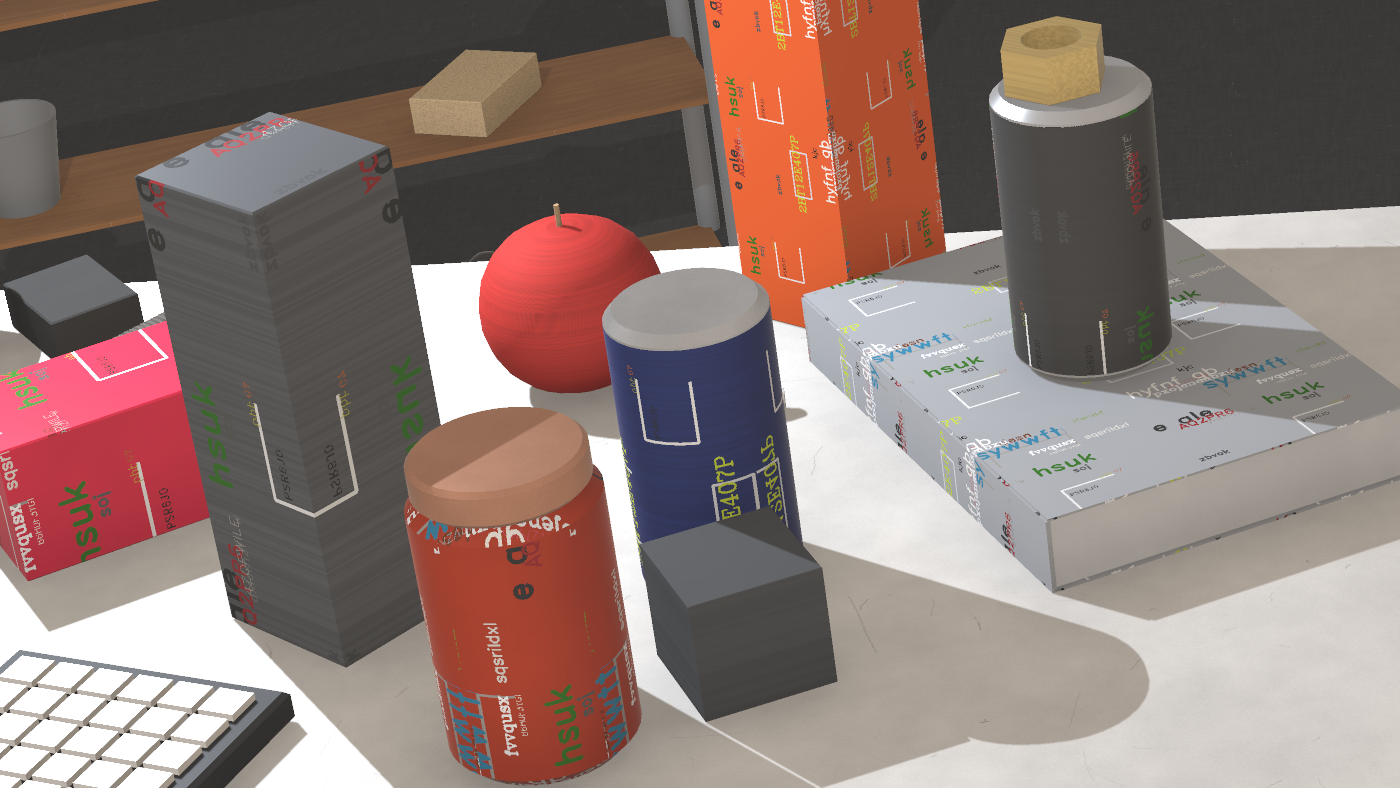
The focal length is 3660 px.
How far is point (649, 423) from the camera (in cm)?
141.9
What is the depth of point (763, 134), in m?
1.628
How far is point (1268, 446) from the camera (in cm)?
144.4
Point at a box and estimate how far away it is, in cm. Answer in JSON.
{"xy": [71, 306], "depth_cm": 173.5}
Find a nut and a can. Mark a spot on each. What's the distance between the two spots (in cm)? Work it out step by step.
Nut: at (1053, 60), depth ≈ 145.5 cm
Can: at (699, 401), depth ≈ 140.8 cm
Gap across the image ≈ 19.6 cm
Depth gap = 145.5 − 140.8 = 4.7 cm
Straight-line distance = √(gap across the image² + depth gap²) = √(19.6² + 4.7²) = 20.2 cm
